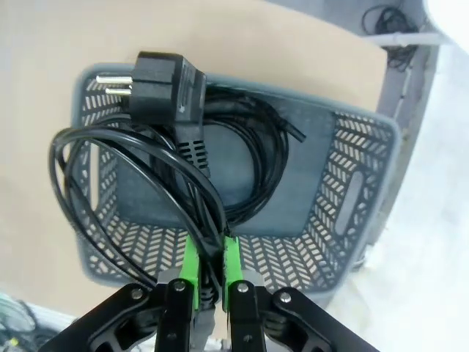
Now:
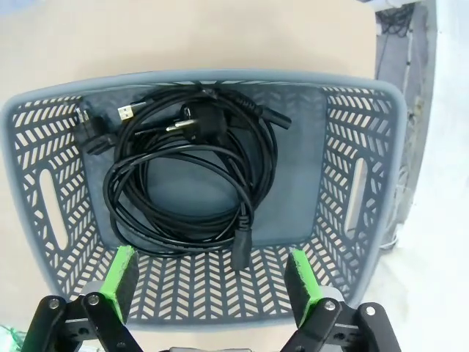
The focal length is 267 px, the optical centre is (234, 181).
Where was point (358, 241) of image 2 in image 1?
[347, 236]
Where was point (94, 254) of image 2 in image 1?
[112, 221]
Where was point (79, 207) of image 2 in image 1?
[110, 175]
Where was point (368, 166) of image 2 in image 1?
[363, 178]
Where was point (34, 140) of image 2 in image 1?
[95, 106]
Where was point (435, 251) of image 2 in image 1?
[400, 276]
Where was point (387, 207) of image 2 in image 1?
[374, 211]
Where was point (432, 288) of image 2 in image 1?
[394, 309]
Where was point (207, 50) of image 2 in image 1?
[249, 62]
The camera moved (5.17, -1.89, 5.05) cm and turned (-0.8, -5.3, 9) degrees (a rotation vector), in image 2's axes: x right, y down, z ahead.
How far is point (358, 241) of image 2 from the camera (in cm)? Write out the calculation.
Match in image 1: (347, 236)
Lens distortion: too large to triangulate
Depth by eye ≈ 23.2 cm
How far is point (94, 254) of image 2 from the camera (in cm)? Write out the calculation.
Match in image 1: (112, 221)
Lens distortion: too large to triangulate
Depth by eye ≈ 28.9 cm
